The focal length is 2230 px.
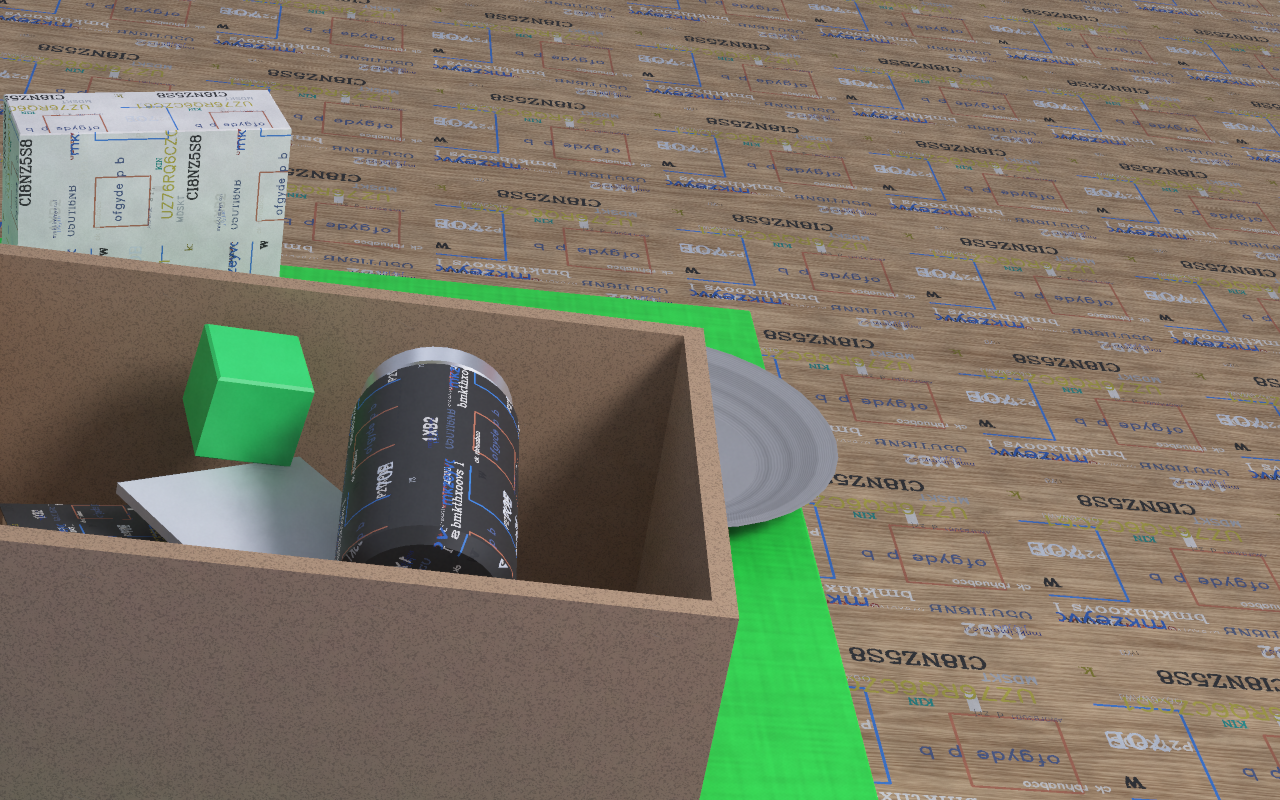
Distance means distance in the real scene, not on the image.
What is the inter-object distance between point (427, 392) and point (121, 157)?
39.5 centimetres

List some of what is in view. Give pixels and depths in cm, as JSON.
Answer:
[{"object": "jar", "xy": [432, 468], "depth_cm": 100.6}]

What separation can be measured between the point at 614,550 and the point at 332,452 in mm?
167

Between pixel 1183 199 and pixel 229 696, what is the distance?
3.009 metres

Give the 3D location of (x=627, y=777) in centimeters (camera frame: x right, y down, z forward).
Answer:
(-0.6, 17.1, 101.0)

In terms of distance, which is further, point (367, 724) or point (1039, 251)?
point (1039, 251)

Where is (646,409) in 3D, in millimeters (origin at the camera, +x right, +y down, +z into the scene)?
(4, 5, 1202)

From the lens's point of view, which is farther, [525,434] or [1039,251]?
[1039,251]

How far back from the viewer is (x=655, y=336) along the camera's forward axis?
1.179 meters

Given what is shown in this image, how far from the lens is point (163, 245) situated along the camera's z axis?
1.392 meters

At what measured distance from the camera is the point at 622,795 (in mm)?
1016

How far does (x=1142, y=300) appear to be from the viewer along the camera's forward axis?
133.19 inches

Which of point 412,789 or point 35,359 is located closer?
point 412,789

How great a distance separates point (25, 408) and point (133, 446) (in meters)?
0.060

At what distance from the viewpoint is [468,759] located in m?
1.002

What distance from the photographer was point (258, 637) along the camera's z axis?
37.92 inches

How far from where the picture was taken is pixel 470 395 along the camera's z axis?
1057 millimetres

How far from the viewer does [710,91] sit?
3.828 meters
